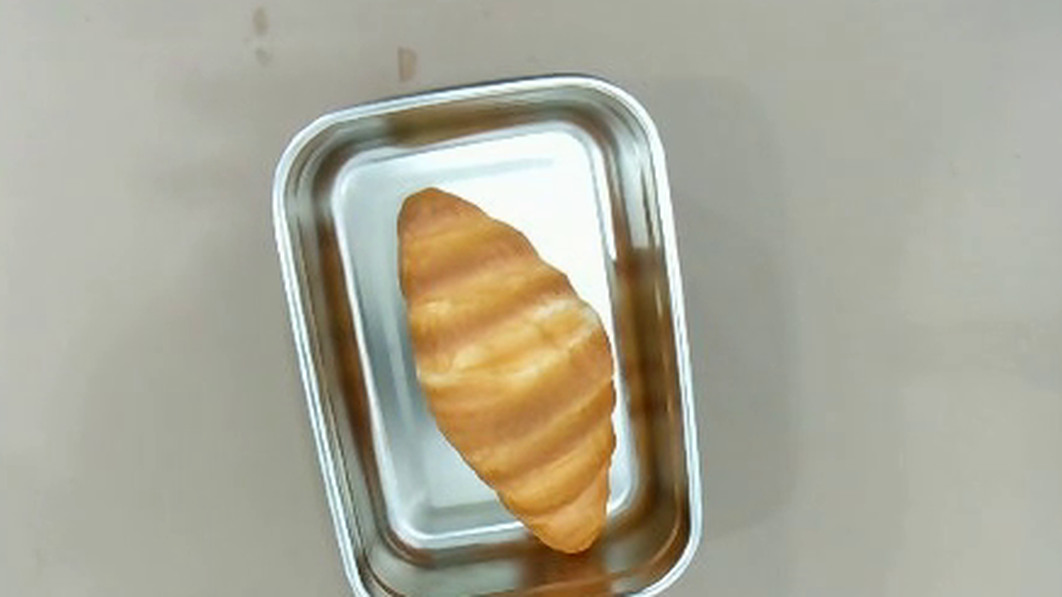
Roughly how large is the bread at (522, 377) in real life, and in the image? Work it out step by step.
Real size ≈ 12.0 cm
Edges: (397, 227), (608, 480)
Size in pixels = √((608 - 397)² + (480 - 227)²) = 329 px
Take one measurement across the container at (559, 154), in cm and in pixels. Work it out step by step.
Real size ≈ 13.3 cm
Edges: (306, 382), (682, 326)
Size in pixels = √((682 - 306)² + (382 - 326)²) = 380 px
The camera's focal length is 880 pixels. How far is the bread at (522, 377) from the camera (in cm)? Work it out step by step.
Depth = focal length · real size / size in pixels = 880 · 12.0 / 329 = 32.1 cm
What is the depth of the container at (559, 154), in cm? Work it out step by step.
Depth = focal length · real size / size in pixels = 880 · 13.3 / 380 = 30.8 cm
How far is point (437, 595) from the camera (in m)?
0.346
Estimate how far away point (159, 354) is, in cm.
33.9
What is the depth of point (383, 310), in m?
0.334
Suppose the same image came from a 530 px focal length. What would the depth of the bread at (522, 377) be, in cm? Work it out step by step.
Depth = focal length · real size / size in pixels = 530 · 12.0 / 329 = 19.3 cm
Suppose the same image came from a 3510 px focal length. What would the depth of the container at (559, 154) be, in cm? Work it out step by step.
Depth = focal length · real size / size in pixels = 3510 · 13.3 / 380 = 122.8 cm
